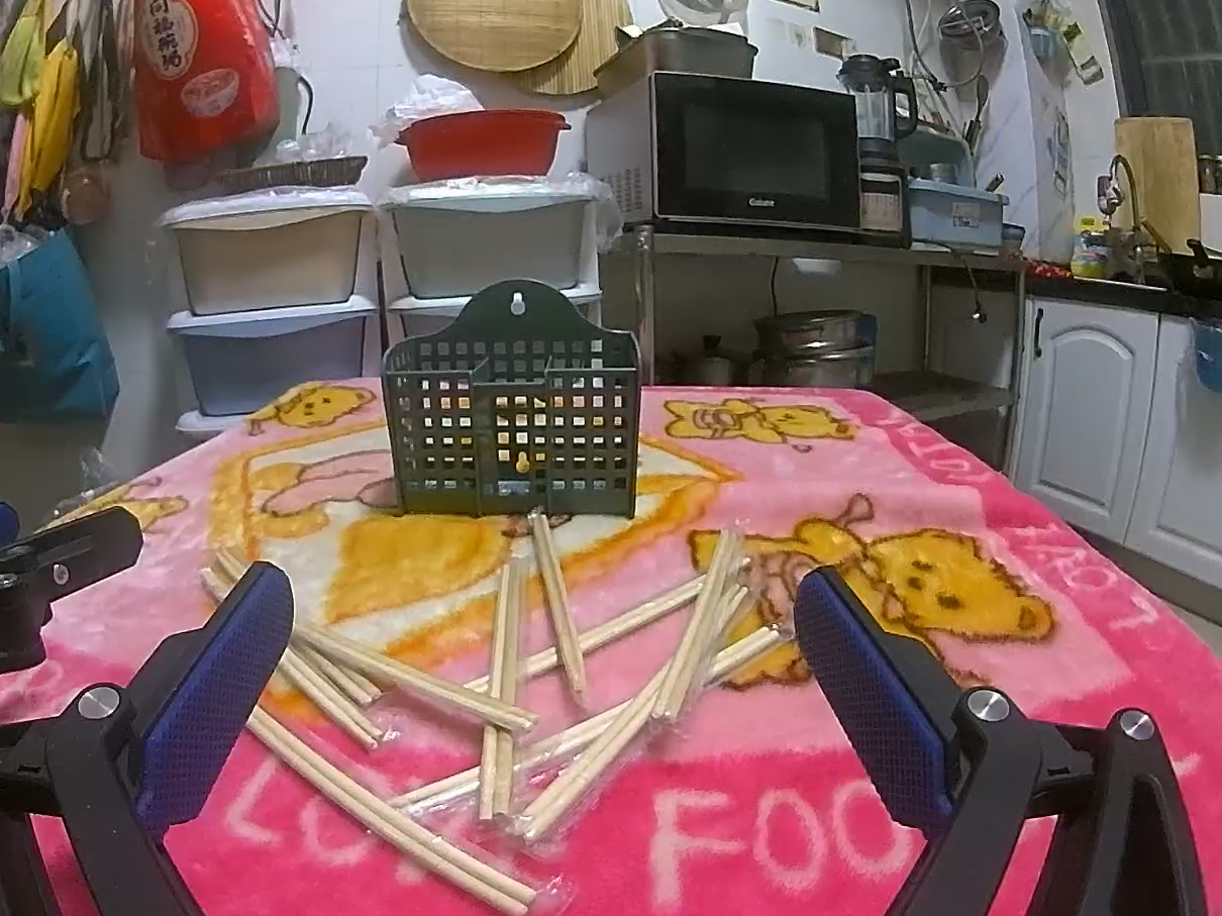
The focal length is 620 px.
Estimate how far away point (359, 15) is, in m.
1.088
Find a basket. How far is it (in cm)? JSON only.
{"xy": [512, 409], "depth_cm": 41.8}
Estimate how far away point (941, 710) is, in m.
0.063
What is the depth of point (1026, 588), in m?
0.273
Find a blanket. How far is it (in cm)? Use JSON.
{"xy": [737, 860], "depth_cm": 14.9}
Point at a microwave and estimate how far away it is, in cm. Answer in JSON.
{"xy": [692, 149], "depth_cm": 95.7}
